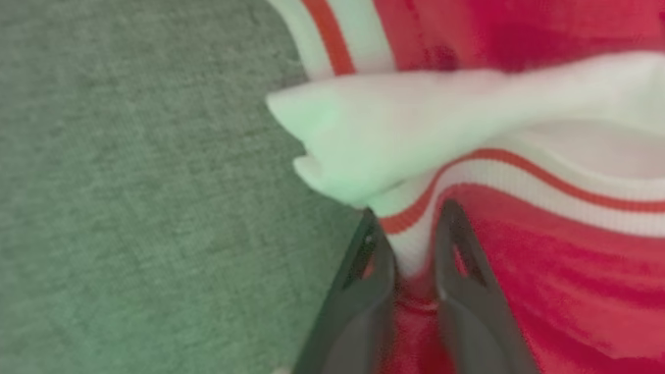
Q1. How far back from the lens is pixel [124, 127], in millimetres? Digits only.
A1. 81

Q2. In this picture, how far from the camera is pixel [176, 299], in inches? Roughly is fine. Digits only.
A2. 4

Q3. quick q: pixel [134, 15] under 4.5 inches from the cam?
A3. yes

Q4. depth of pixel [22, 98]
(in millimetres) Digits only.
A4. 77

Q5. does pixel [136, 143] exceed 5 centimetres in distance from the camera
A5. yes

